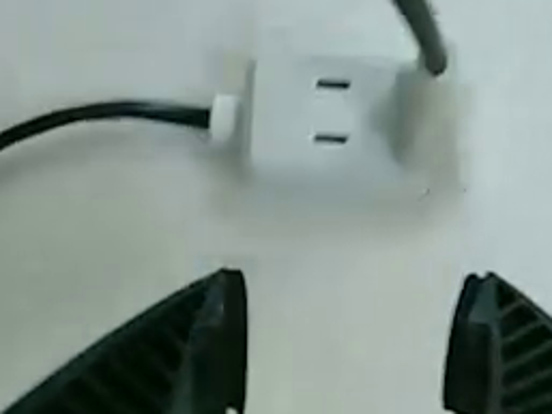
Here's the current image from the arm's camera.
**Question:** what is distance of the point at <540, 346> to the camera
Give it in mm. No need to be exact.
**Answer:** Approx. 113 millimetres

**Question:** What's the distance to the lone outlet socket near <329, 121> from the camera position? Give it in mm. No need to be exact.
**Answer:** Approx. 203 millimetres

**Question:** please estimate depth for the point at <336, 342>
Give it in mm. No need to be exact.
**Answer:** Approx. 211 millimetres

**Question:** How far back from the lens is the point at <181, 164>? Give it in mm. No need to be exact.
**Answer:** Approx. 218 millimetres

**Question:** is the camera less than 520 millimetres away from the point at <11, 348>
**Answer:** Yep

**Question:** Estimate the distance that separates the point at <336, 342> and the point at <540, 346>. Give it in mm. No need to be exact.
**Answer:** Approx. 101 millimetres

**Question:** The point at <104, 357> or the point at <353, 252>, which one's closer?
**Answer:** The point at <104, 357>

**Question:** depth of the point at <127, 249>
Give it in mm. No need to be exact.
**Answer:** Approx. 215 millimetres

